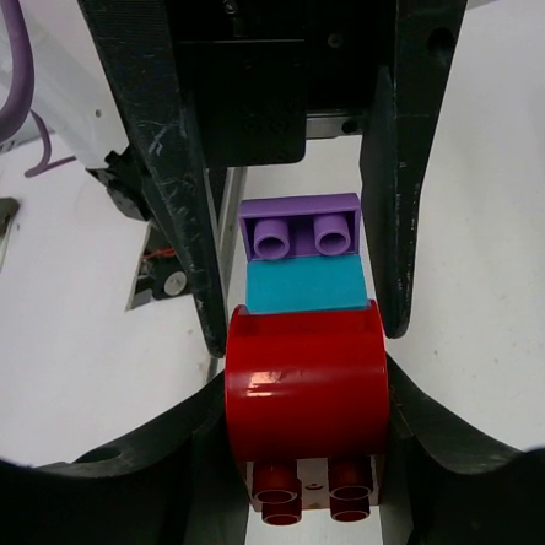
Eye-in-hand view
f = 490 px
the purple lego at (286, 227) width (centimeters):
1.7
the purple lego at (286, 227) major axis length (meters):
0.032
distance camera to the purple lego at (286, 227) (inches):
5.1
